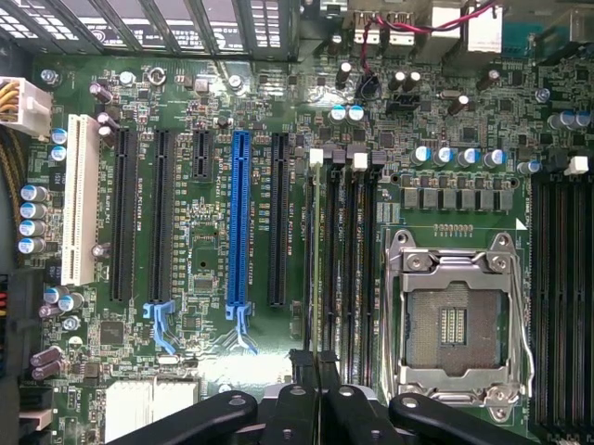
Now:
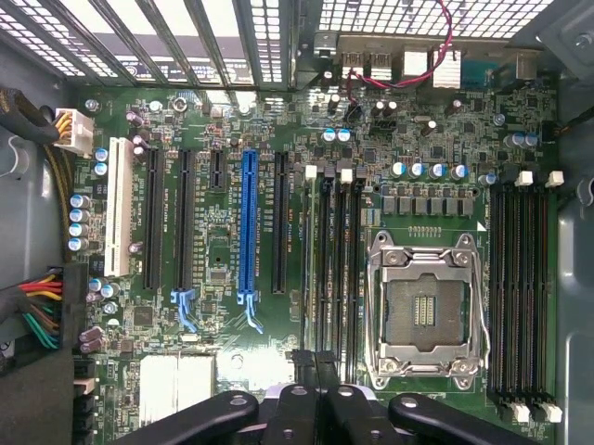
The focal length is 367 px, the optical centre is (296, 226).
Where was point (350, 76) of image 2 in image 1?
[364, 40]
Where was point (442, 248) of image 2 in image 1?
[474, 251]
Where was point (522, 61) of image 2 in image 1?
[576, 20]
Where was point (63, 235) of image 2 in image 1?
[15, 235]
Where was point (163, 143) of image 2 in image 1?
[137, 123]
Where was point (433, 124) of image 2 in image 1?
[465, 100]
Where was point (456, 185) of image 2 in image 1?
[490, 175]
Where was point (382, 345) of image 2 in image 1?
[403, 368]
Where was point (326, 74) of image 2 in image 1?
[334, 38]
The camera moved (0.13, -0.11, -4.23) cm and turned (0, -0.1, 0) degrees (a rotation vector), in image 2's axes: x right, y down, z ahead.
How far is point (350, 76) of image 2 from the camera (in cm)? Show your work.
In image 1: (364, 40)
Lens distortion: small
Without the rotation = (364, 40) rotated by (0, 0.1, 0) degrees = (365, 40)
Disparity in y = 40 − 76 = -36 px
Pixels from centre = 40 − 226 = -186 px
Depth = (focal length × move down − pixels from centre × move ahead) / disparity = (367 × (-0.11) − (-186) × (-4.23)) / (-36) = (-40.37 − 786.78) / (-36) = -827.15 / (-36) = 23.0 cm
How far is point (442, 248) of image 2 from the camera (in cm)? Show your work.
In image 1: (474, 251)
Lens distortion: small
Without the rotation = (474, 251) rotated by (0, 0.1, 0) degrees = (475, 251)
Disparity in x = 475 − 442 = 33 px
Pixels from centre = 475 − 296 = 179 px
Depth = (focal length × move right − pixels from centre × move ahead) / disparity = (367 × 0.13 − 179 × (-4.23)) / 33 = (47.71 − (-757.17)) / 33 = 804.88 / 33 = 24.4 cm
